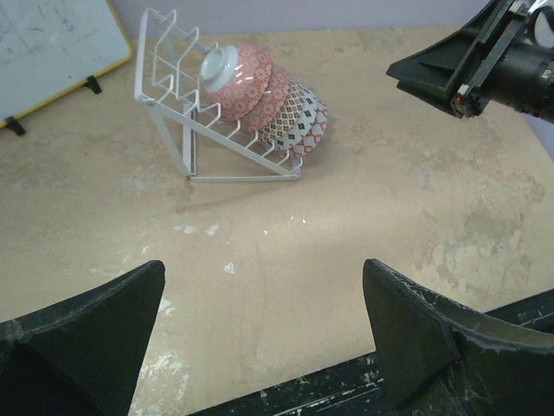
the spot at pixel <493, 282> depth beyond the spot at pixel <72, 402>:
0.52 m
the spot at pixel <147, 160> depth beyond the spot at pixel <168, 24>:
0.11 m
estimated depth of the spot at pixel <249, 155>:
0.52 m
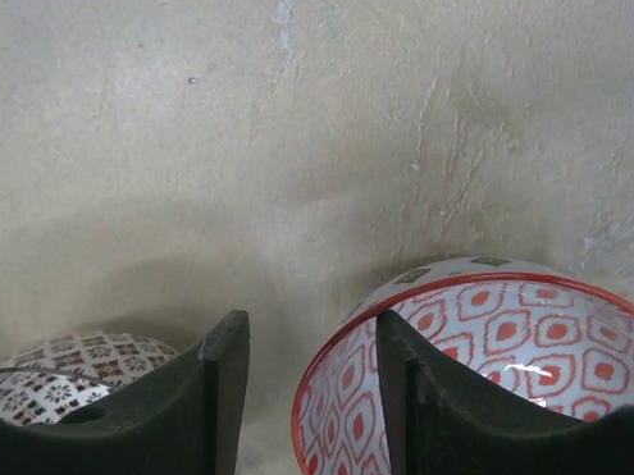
the spot at pixel <541, 13> depth beyond the spot at pixel <405, 443>:
0.05 m
estimated depth of the spot at pixel <596, 74>:
0.16 m
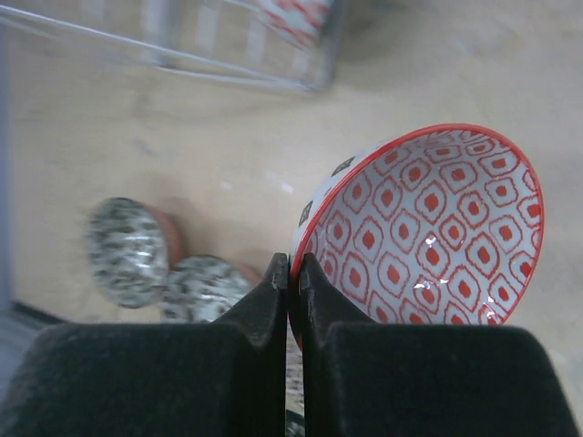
estimated depth of the spot at pixel <375, 14>:
0.29 m
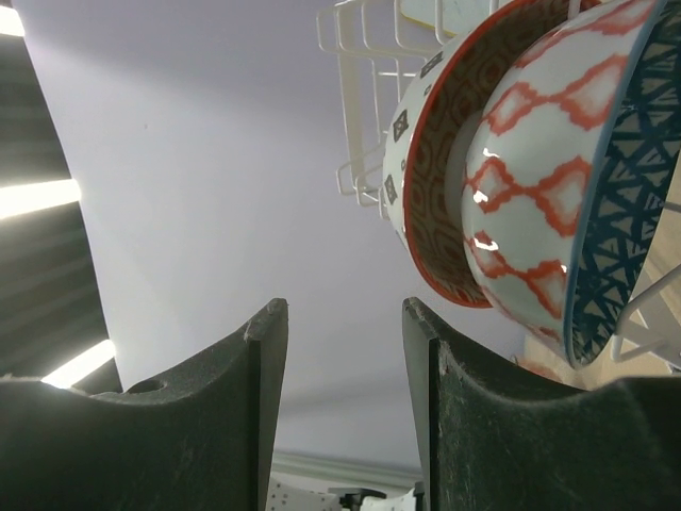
estimated depth of the spot at pixel <479, 458>:
0.06 m
